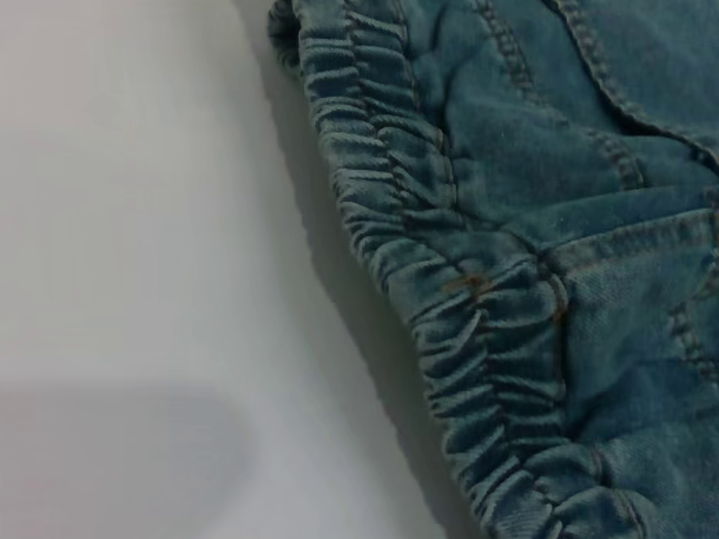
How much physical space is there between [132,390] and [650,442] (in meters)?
0.15

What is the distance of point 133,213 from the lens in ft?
0.88

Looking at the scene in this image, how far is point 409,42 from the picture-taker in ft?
1.01

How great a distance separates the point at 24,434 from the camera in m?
0.23

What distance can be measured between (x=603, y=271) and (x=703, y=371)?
0.05m

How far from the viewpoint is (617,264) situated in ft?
0.90

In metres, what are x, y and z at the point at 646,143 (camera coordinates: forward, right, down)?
(0.317, 0.108, -0.048)

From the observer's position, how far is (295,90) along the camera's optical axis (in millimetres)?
313

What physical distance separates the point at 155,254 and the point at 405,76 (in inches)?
4.30

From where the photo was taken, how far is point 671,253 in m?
0.28

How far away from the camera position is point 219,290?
0.26m

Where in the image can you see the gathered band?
(473, 321)

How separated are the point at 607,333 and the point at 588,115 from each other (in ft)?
0.36

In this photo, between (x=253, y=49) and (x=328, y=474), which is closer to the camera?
(x=328, y=474)

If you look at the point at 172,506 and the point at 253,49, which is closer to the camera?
the point at 172,506

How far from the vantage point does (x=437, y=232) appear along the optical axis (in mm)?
277

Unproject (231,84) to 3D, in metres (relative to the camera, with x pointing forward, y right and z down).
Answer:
(0.304, -0.046, -0.066)
